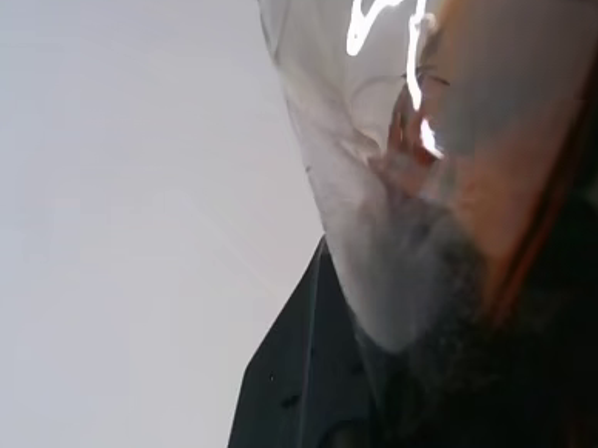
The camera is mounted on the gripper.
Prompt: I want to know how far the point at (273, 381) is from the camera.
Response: The camera is 67mm from the point at (273, 381).

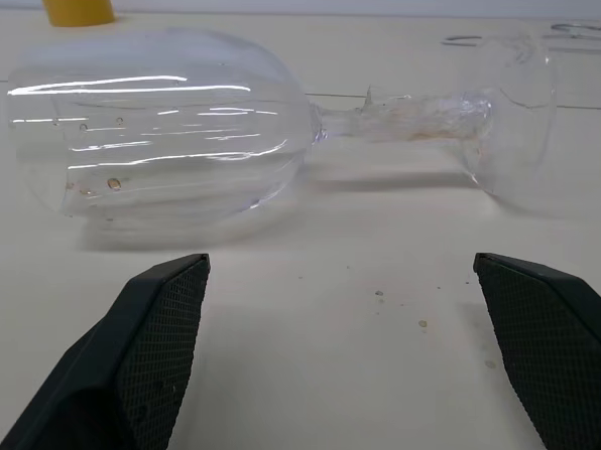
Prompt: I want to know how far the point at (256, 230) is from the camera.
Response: The camera is 155mm from the point at (256, 230).

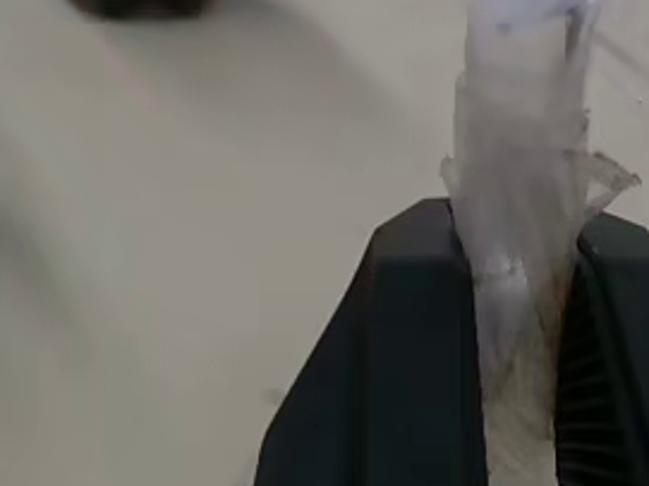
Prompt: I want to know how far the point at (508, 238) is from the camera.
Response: The camera is 80mm from the point at (508, 238).

